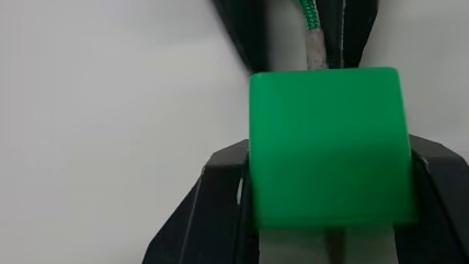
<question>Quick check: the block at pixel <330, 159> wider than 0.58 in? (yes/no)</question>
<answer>Yes</answer>
